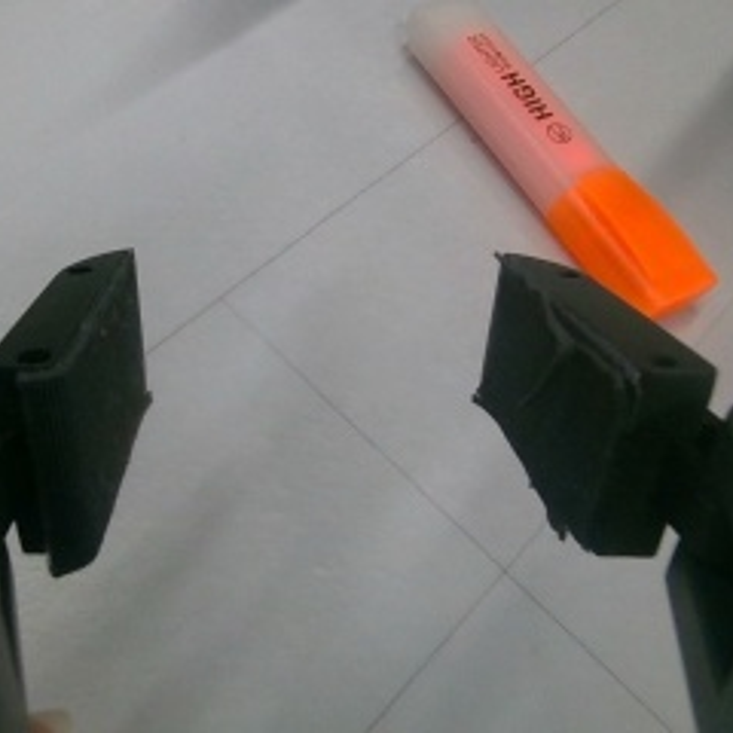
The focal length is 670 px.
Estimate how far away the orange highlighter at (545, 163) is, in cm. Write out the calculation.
Physical span ≈ 2.2 cm
Edge pixels: (520, 187), (581, 131)
Apparent span = sqrt((581 - 520)^2 + (187 - 131)^2) = 83 px
Depth = focal length * physical span / apparent span = 670 * 2.2 / 83 = 17.8 cm
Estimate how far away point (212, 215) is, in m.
0.182
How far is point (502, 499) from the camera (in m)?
0.149
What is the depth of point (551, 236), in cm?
18.4
